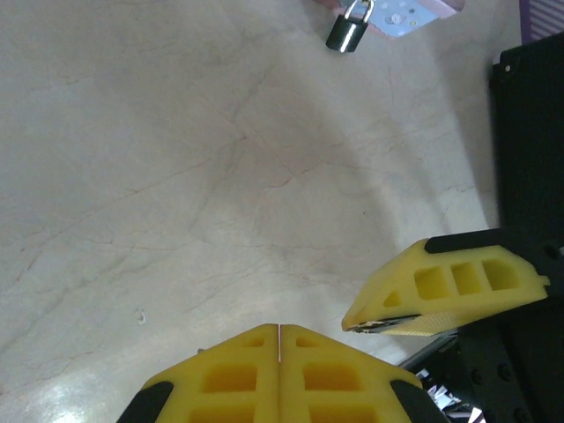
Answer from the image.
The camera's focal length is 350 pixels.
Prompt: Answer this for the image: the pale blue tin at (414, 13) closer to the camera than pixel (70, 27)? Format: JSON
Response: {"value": false}

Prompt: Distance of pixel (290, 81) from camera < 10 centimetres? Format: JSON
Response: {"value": false}

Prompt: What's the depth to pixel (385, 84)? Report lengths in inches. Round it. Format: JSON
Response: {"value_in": 14}

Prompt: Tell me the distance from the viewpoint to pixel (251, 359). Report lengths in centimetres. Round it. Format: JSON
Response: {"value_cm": 7}

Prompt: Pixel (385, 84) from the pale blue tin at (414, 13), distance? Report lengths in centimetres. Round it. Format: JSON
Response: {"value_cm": 7}

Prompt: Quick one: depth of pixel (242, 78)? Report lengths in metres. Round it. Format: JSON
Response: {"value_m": 0.28}

